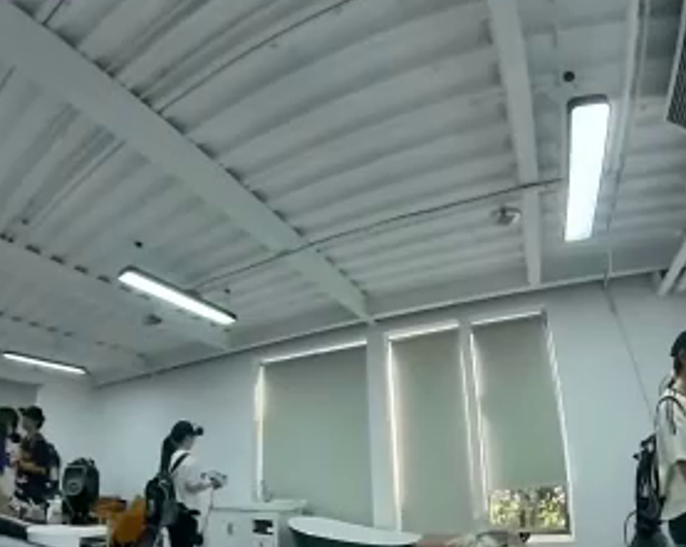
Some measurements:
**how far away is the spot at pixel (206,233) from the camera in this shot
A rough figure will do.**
It's 3.31 m away.

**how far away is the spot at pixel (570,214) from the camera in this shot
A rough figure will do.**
It's 2.47 m away.

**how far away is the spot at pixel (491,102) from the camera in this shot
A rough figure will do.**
It's 2.22 m away.

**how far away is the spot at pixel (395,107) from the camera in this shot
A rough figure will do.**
It's 2.30 m away.

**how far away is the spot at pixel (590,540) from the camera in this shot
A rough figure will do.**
It's 2.35 m away.

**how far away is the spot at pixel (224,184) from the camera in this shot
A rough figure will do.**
It's 2.62 m away.

